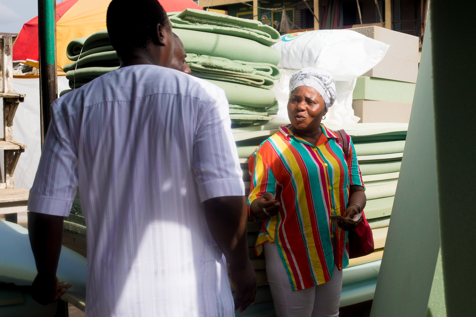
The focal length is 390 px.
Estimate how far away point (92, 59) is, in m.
1.99
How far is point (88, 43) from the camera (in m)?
2.10
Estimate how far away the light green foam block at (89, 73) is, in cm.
197.9
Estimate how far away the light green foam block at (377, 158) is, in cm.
255.9
